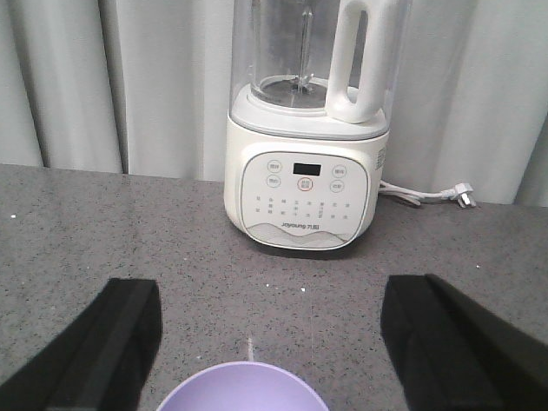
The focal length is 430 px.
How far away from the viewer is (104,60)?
2.045ft

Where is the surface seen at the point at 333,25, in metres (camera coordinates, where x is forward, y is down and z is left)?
(0.470, -0.198, -0.065)

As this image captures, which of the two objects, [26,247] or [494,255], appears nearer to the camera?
[26,247]

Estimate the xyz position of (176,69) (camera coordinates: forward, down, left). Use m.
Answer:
(0.625, -0.198, 0.142)

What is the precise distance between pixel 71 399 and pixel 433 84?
645 mm

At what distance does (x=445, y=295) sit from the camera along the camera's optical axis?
0.099 meters

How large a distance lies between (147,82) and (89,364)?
605 mm

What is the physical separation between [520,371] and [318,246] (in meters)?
0.460

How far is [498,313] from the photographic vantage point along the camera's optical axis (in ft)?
1.603

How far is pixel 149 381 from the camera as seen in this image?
0.392 meters

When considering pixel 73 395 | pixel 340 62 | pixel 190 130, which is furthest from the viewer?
pixel 190 130

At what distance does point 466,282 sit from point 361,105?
0.831 feet

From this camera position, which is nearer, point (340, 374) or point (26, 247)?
point (340, 374)

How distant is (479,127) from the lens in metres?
0.647

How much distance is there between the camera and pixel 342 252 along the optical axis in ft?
1.854

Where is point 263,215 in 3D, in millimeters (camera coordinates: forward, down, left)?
(513, 12, 12)

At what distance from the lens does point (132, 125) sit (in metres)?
0.660

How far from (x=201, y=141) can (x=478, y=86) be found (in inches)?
16.58

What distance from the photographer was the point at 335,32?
473 mm

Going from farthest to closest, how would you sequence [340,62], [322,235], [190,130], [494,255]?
[190,130]
[494,255]
[322,235]
[340,62]

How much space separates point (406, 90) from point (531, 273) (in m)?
0.295

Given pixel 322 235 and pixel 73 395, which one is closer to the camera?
pixel 73 395

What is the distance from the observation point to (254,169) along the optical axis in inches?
19.05
